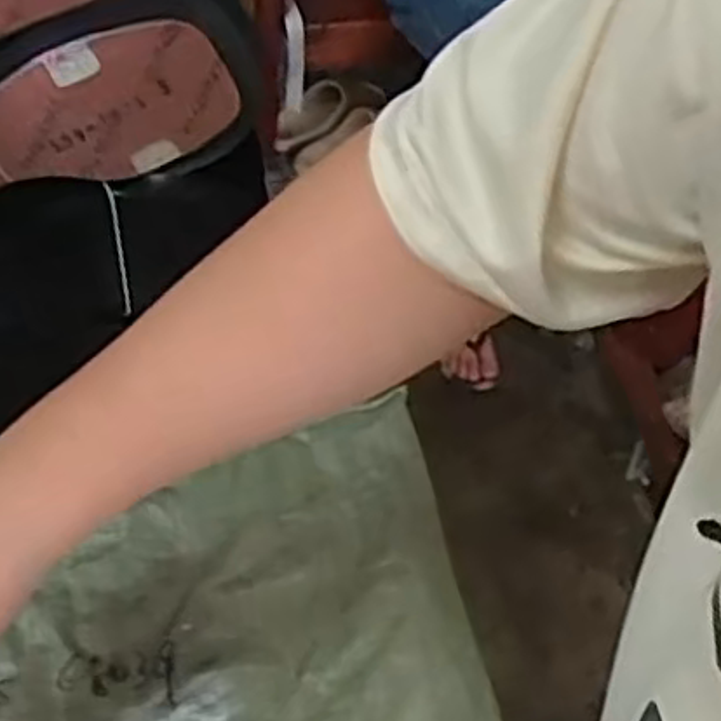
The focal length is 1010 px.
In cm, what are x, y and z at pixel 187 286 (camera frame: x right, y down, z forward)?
(-6.7, -2.9, 38.5)

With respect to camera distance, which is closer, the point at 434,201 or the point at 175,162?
the point at 434,201

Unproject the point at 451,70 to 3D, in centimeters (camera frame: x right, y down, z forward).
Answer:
(3.0, -9.9, 35.1)

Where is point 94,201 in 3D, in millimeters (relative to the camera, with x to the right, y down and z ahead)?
(-148, -89, 550)

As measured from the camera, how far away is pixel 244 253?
37.4 centimetres

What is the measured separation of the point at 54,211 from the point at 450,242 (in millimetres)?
276

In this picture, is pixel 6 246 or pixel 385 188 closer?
pixel 385 188

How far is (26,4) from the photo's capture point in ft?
1.537

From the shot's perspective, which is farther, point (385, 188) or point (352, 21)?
point (352, 21)

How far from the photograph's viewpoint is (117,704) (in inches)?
21.78

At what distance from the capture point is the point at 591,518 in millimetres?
1485

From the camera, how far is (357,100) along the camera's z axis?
5.909 feet

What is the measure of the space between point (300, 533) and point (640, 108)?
1.308ft

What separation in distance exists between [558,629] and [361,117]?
94.9cm

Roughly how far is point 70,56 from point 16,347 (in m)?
0.167

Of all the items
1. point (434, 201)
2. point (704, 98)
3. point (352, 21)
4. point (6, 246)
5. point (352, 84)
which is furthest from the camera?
point (352, 84)

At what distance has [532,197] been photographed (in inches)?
12.64

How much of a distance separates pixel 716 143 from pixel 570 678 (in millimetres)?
1132

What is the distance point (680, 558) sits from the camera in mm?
341

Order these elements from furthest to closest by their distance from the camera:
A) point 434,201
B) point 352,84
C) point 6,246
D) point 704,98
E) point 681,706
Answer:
point 352,84
point 6,246
point 434,201
point 681,706
point 704,98

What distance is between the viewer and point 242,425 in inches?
14.80

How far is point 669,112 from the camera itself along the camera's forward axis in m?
0.291

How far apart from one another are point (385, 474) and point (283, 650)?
0.435ft
